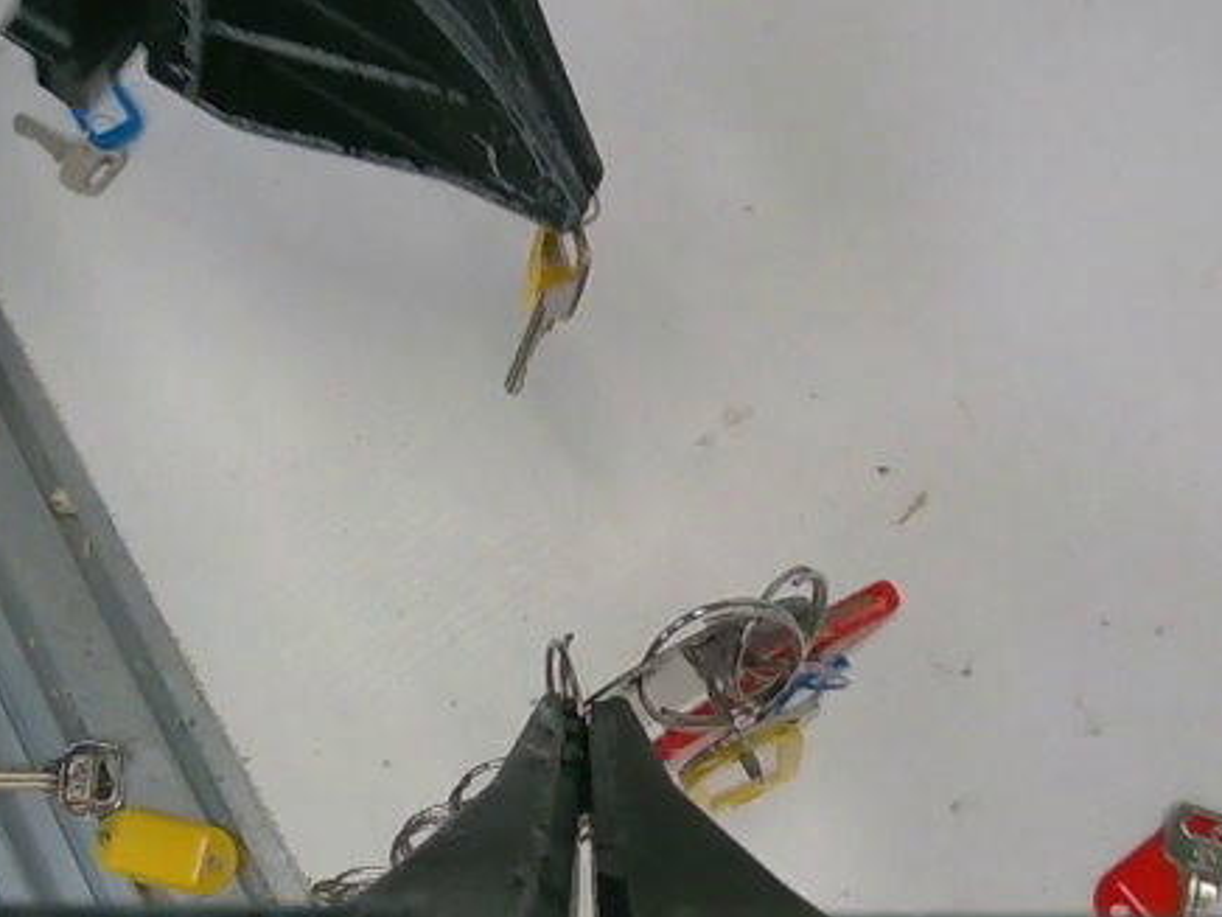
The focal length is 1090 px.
Operator: wondering how long the yellow tag at [141, 845] is
Robot: 4.7 cm
Operator: Tell me if the yellow tag at [141, 845] would slide into a 0.9 cm opening without touching the sides.
Robot: no
Operator: Estimate depth: the yellow tag at [141, 845].
Robot: 35.1 cm
Operator: For this image, determine the depth of the small silver key at [85, 778].
Robot: 36.0 cm
